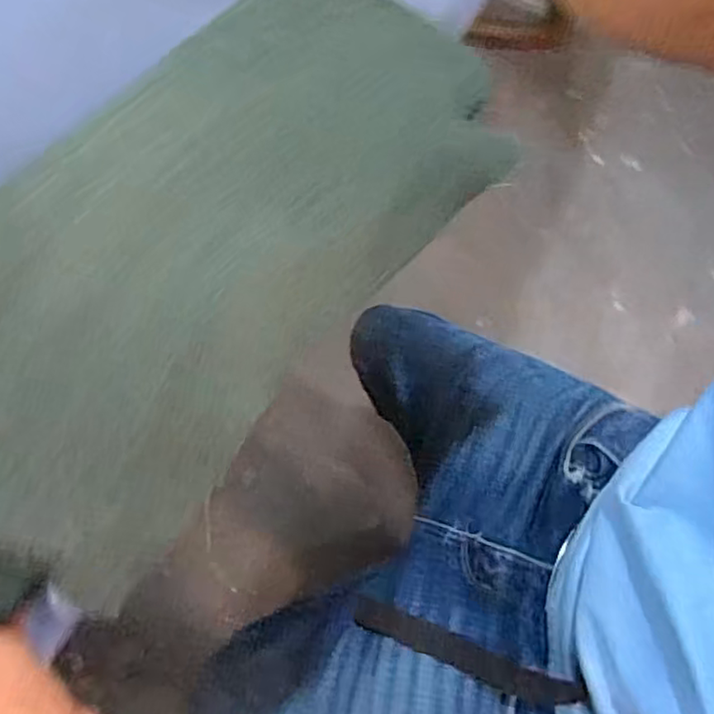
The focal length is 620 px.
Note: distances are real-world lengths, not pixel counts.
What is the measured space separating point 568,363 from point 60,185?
0.96m

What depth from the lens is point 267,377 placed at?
1.169ft

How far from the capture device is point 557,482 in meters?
0.57

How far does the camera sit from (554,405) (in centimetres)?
60.2

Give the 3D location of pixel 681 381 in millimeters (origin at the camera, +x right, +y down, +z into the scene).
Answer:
(561, 37, 1101)

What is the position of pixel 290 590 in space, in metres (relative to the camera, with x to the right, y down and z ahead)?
(-0.112, 0.385, 1.099)

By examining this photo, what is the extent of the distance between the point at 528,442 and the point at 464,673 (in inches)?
7.72

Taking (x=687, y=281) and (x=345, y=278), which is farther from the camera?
(x=687, y=281)

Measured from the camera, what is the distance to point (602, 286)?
1.24 metres

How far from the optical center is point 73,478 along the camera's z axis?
322 millimetres

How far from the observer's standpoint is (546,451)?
22.76 inches

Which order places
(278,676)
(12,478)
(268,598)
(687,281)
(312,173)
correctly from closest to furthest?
(12,478), (312,173), (278,676), (268,598), (687,281)

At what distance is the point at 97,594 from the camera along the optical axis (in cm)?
32.0

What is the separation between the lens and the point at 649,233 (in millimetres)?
1261

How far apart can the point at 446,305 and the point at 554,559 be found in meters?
0.73

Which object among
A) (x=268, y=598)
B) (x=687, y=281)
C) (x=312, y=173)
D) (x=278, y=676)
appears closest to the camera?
(x=312, y=173)

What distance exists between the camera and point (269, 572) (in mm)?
1096

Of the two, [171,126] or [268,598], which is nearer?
[171,126]

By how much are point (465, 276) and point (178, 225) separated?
941 millimetres

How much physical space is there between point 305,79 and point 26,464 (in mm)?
282

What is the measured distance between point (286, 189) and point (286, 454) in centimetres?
77.4

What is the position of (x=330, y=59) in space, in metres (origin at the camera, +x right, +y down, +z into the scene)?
(-0.018, -0.201, 0.401)

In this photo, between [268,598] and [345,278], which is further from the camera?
[268,598]
